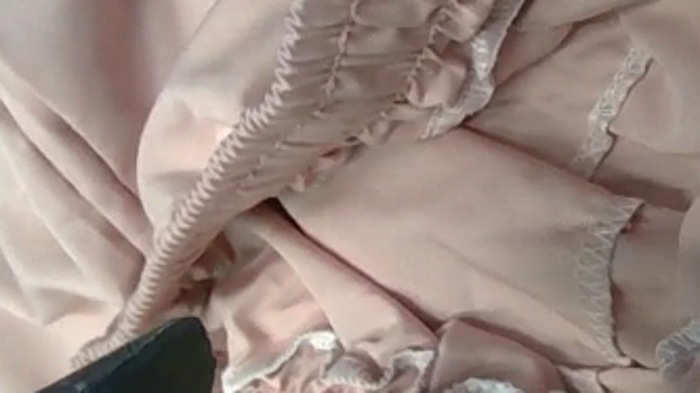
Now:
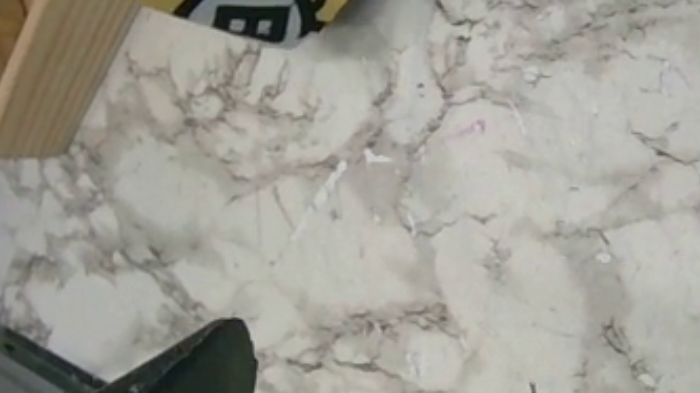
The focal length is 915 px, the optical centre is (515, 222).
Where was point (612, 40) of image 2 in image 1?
out of view
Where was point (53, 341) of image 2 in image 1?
out of view
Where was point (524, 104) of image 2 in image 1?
hidden
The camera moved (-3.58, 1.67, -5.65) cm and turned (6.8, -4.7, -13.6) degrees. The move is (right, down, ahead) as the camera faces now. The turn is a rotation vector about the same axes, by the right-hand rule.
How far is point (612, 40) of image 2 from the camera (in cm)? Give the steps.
In image 1: out of view, so can't triangulate
Depth by eye ~ 31.7 cm
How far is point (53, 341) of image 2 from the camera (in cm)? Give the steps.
In image 1: out of view, so can't triangulate
Depth by eye ~ 67.3 cm
